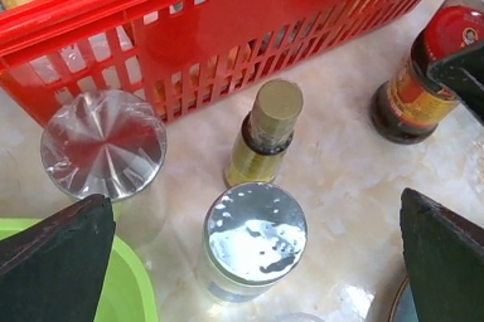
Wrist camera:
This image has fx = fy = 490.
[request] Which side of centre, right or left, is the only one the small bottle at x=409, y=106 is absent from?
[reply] left
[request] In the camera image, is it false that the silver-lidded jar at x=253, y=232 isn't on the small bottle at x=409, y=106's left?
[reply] yes
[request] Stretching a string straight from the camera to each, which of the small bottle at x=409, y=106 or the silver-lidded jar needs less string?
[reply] the silver-lidded jar
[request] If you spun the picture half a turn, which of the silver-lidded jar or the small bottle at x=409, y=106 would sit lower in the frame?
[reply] the small bottle
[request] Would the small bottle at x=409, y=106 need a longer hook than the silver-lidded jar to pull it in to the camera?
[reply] yes
